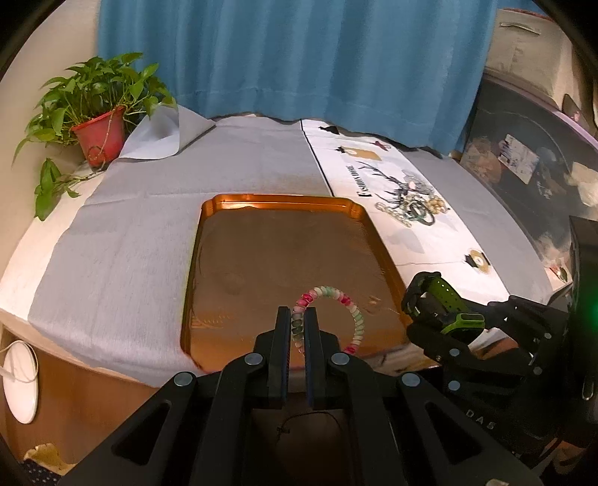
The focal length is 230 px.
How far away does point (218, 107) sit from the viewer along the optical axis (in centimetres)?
54.9

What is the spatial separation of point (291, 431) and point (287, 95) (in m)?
0.72

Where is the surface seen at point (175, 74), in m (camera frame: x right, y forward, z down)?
(-0.333, 0.419, -0.490)

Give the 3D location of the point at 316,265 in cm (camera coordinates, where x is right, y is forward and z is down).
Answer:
(2.3, 28.6, 1.5)

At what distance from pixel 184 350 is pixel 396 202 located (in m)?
0.43

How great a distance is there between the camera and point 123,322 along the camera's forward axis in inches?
7.64

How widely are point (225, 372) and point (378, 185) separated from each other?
46.9 centimetres

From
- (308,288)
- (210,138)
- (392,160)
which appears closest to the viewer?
(308,288)

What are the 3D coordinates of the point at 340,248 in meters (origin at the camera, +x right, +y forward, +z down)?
(0.059, 0.314, -0.008)

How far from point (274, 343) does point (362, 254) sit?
24.9 cm

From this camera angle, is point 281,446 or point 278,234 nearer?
point 281,446

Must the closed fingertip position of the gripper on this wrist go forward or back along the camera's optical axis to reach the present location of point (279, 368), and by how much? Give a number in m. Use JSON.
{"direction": "back", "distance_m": 0.058}

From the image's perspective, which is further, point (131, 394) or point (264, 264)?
point (264, 264)

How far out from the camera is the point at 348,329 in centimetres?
23.4

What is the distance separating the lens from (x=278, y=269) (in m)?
0.28

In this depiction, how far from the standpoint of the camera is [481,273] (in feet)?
1.06

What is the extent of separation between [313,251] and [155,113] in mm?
512

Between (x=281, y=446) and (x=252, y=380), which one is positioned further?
(x=281, y=446)

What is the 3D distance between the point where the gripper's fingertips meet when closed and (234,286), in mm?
139

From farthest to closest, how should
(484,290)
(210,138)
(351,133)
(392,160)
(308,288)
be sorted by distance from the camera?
1. (351,133)
2. (392,160)
3. (210,138)
4. (484,290)
5. (308,288)

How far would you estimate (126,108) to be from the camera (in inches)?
13.72

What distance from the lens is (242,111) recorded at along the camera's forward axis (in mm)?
609

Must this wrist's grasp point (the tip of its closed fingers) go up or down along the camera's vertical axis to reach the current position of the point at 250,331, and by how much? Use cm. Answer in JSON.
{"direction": "down", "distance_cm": 4.3}

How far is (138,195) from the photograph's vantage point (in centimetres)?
33.7

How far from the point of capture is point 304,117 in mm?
633

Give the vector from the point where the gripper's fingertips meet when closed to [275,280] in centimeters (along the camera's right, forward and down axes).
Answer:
(-2.5, 13.4, -0.4)

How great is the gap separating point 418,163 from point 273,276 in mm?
619
